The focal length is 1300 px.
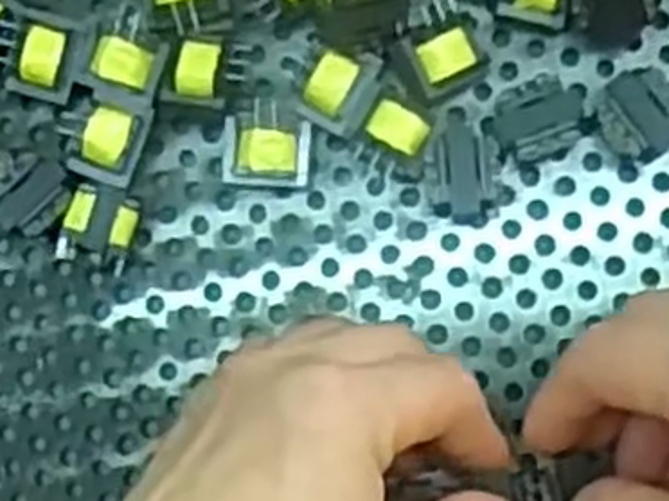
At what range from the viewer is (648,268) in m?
0.37

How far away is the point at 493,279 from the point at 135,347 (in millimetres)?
105

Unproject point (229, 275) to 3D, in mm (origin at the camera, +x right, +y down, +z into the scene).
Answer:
(-31, 7, 376)

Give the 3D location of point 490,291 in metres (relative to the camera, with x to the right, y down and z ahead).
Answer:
(0.044, 0.012, 0.370)

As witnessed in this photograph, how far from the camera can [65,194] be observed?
0.36 m

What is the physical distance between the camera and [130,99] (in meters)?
0.37

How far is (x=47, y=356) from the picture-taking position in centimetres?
37.9

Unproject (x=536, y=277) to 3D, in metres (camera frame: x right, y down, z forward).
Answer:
(0.057, 0.008, 0.369)

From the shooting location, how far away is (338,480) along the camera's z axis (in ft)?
0.94

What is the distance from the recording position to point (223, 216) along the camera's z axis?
377mm

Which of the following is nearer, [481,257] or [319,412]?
[319,412]

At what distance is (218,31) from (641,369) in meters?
0.15

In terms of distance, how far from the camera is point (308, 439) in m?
0.29

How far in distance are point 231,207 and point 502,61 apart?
0.09 meters

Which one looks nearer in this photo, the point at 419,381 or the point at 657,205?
the point at 419,381

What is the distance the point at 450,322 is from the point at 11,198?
12.9cm

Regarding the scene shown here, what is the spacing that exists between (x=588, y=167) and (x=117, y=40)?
0.448 ft

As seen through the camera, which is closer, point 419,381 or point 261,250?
point 419,381

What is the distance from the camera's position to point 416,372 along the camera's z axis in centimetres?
31.5

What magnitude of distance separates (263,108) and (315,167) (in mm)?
23

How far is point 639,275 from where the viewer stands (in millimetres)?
367
